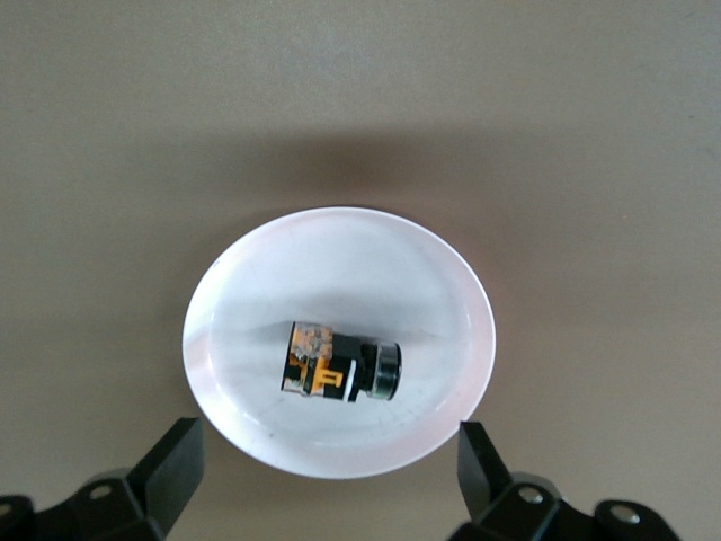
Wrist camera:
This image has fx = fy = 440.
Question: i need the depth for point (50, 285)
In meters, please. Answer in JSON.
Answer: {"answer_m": 0.254}

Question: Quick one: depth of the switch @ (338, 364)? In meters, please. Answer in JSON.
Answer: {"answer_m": 0.244}

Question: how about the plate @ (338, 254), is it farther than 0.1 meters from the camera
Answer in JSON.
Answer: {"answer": true}

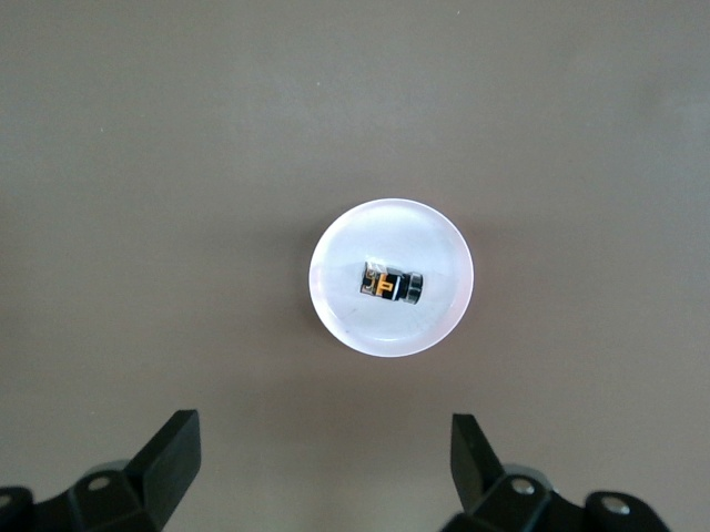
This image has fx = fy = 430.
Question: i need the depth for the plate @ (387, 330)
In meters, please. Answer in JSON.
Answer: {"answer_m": 0.517}

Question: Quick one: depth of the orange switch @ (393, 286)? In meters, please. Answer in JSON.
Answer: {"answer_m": 0.469}

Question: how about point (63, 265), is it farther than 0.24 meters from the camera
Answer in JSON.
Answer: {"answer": true}

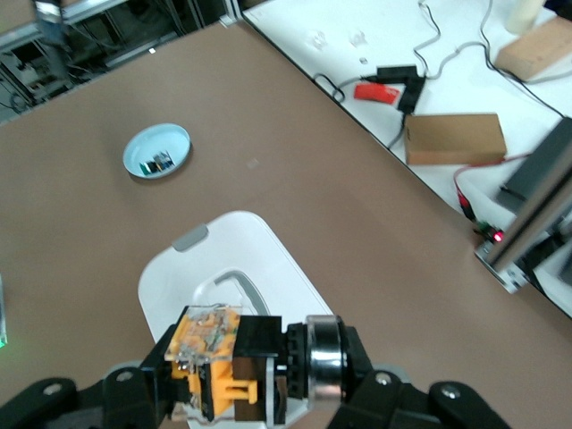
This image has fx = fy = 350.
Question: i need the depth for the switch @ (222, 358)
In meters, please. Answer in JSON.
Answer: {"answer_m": 0.117}

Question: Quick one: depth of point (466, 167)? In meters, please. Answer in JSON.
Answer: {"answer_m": 0.773}

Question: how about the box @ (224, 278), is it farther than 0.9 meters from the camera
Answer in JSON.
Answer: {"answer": false}

